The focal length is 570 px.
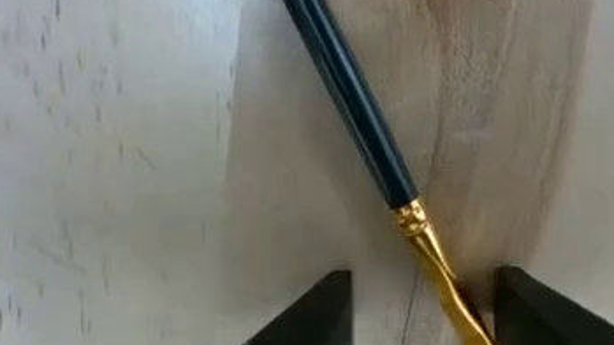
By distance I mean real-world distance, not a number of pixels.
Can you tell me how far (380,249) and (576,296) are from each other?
43mm

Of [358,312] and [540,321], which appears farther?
[358,312]

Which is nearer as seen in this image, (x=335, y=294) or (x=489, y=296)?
(x=335, y=294)

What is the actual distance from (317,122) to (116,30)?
0.122 ft

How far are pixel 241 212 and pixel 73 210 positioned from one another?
31mm

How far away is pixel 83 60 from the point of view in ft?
0.346

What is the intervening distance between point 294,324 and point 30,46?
0.067 m

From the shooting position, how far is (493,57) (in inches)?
4.08

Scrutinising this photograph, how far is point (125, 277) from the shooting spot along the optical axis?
116mm

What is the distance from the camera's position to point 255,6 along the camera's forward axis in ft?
0.331

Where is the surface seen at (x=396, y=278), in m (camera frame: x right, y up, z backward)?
(0.018, -0.021, -0.111)

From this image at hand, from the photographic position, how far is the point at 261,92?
0.105 metres

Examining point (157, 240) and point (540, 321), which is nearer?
point (540, 321)

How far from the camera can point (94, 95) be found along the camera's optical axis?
10.7cm

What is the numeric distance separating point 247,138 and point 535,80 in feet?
0.179

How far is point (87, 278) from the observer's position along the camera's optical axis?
116mm

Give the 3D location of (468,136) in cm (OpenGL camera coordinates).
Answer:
(3.1, 0.7, -10.8)

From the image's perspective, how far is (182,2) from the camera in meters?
0.101

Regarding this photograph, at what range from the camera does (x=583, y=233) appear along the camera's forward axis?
109mm

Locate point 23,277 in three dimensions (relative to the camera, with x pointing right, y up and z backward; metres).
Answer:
(-0.054, -0.020, -0.117)

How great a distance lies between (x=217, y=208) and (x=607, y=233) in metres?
0.078
